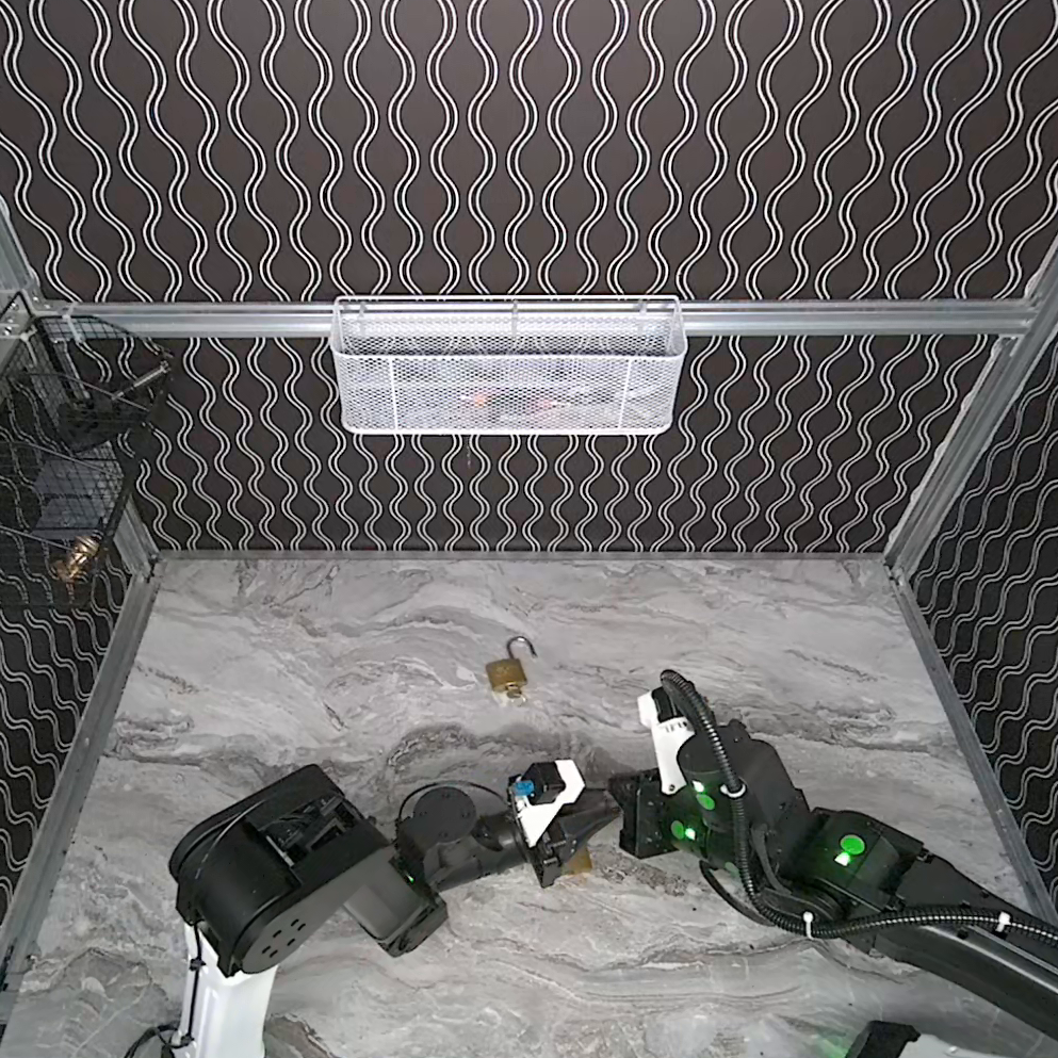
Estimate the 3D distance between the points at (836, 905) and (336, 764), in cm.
63.6
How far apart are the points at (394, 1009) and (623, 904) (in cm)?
27.3
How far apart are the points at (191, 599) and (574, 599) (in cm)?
57.0
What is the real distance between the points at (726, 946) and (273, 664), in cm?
67.4
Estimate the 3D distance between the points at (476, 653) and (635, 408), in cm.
39.8
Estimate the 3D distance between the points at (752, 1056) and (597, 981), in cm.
16.6
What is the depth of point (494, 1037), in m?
0.809
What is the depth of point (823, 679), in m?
1.088
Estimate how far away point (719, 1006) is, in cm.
82.5
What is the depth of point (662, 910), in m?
0.894
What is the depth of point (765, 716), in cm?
105.1
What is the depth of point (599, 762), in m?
1.004
